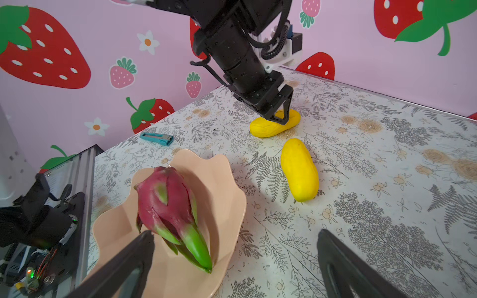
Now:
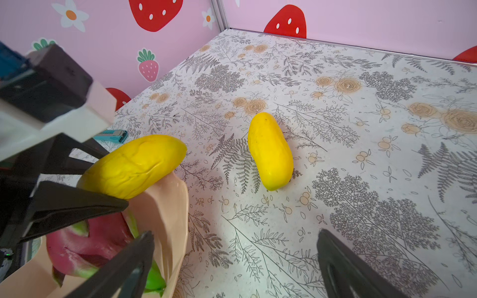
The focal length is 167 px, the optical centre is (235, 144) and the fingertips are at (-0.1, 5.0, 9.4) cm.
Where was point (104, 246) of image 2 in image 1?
[175, 217]
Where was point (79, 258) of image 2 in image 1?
[158, 218]
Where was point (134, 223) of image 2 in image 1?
[195, 206]
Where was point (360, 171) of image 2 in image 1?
[376, 198]
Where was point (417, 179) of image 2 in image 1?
[427, 212]
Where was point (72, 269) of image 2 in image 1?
[153, 225]
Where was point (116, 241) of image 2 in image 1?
[182, 216]
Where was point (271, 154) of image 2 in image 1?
[302, 172]
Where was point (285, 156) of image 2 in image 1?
[313, 176]
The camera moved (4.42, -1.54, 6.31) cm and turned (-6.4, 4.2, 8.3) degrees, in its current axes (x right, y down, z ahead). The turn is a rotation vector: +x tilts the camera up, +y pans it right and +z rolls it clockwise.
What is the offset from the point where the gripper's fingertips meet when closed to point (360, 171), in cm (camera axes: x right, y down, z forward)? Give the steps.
Match in image 1: (376, 198)
Lens distortion: small, but non-square pixels can throw off triangulation
Depth by eye ~ 22.1 cm
Right of the camera ~ 16.5 cm
Down from the camera ~ 3.4 cm
From the fingertips = (right, down, depth) - fingertips = (16.5, 3.4, 22.1) - (-0.1, 5.0, 9.4) = (16.6, -1.6, 12.7) cm
Is that point where the fingertips would close? no
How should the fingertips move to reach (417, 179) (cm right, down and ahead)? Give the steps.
Match in image 1: (427, 212)
Lens distortion: small, but non-square pixels can throw off triangulation
Depth by eye ~ 19.8 cm
Right of the camera ~ 21.6 cm
Down from the camera ~ 3.9 cm
From the fingertips = (right, down, depth) - fingertips = (21.6, 3.9, 19.8) - (-0.1, 5.0, 9.4) = (21.7, -1.1, 10.4) cm
Is that point where the fingertips would close? no
